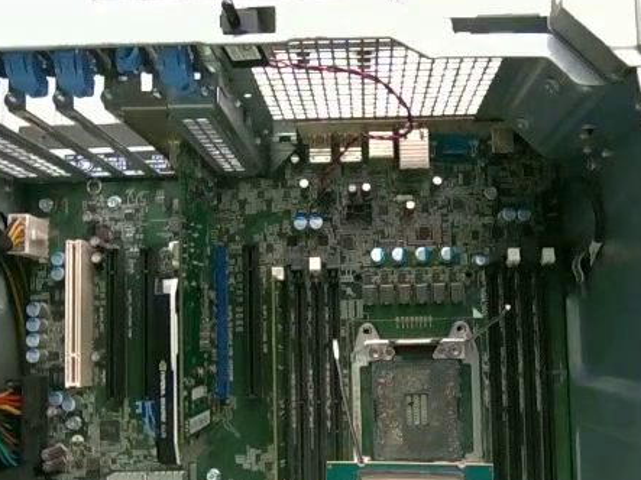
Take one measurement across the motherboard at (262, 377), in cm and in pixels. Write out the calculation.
Real span ≈ 30.5 cm
Edge pixels: (49, 400), (564, 345)
Apparent span = √((564 - 49)² + (400 - 345)²) = 518 px
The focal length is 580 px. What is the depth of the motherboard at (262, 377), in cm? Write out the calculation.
Depth = focal length × real span / apparent span = 580 × 30.5 / 518 = 34.2 cm
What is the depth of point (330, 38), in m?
0.198
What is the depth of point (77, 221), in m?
0.345
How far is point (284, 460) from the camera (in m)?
0.336
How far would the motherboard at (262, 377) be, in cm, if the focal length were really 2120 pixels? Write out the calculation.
Depth = focal length × real span / apparent span = 2120 × 30.5 / 518 = 124.8 cm
